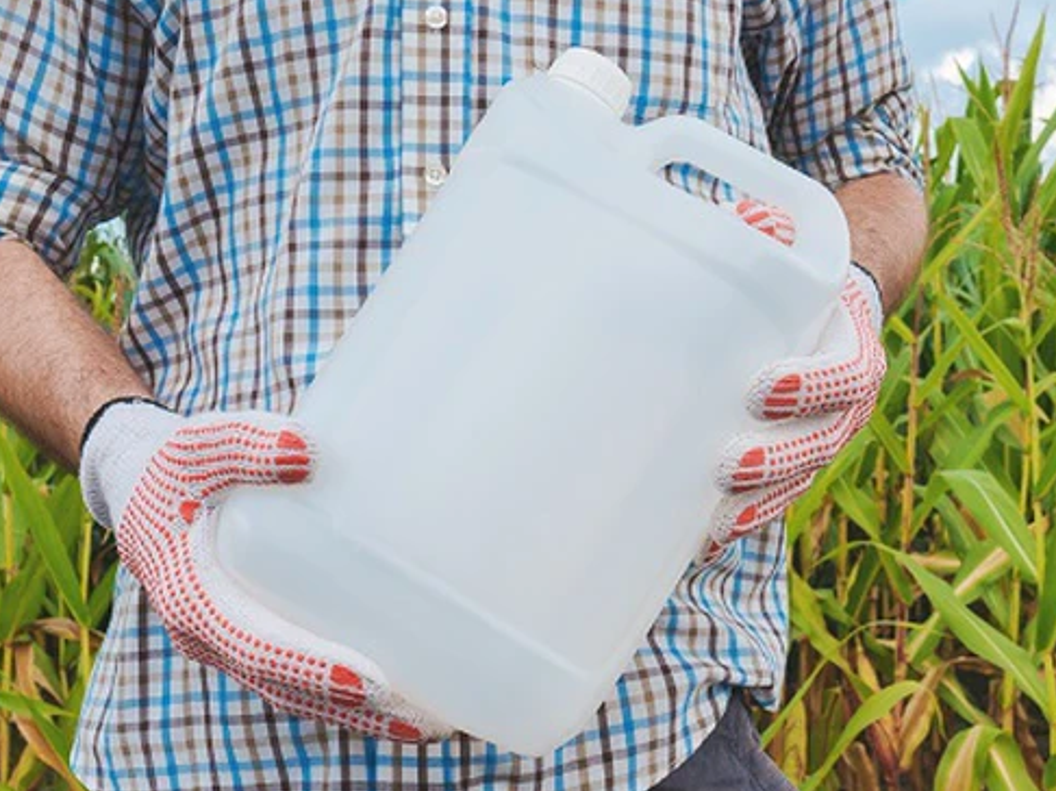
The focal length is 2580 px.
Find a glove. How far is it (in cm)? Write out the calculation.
Location: (187, 574)
Endpoints: (109, 405), (405, 744)
Span in the image = sqrt((405 - 109)^2 + (744 - 405)^2) = 450 px
Real span ≈ 20.5 cm
Distance from the camera = focal length * real span / span in the image = 2580 * 20.5 / 450 = 117.5 cm
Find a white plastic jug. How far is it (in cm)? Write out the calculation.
Location: (537, 409)
Endpoints: (387, 676), (700, 122)
Span in the image = sqrt((700 - 387)^2 + (676 - 122)^2) = 636 px
Real span ≈ 28.8 cm
Distance from the camera = focal length * real span / span in the image = 2580 * 28.8 / 636 = 116.8 cm
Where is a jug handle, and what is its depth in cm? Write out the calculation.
Location: (757, 185)
Endpoints: (655, 120), (848, 248)
Span in the image = sqrt((848 - 655)^2 + (248 - 120)^2) = 232 px
Real span ≈ 10.9 cm
Distance from the camera = focal length * real span / span in the image = 2580 * 10.9 / 232 = 121.2 cm
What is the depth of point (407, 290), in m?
1.196
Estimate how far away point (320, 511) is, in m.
1.171
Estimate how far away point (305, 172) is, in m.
1.350
